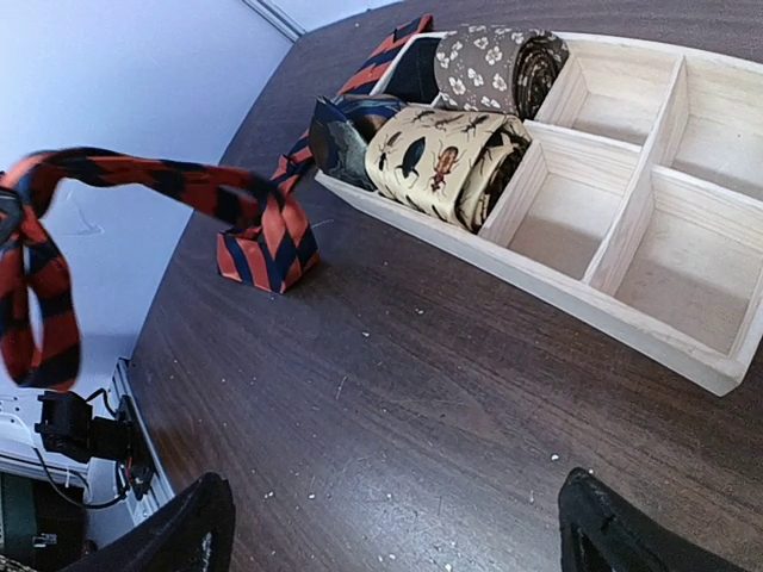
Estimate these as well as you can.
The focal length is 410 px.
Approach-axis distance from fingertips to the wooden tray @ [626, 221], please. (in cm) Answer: 9.9 centimetres.
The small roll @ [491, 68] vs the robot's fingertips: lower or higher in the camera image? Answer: Higher.
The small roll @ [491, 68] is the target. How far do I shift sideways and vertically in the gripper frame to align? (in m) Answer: Right: 0.057 metres / up: 0.118 metres.
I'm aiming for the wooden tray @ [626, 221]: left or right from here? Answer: Right.
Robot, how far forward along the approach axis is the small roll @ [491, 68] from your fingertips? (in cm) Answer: 17.3 centimetres.
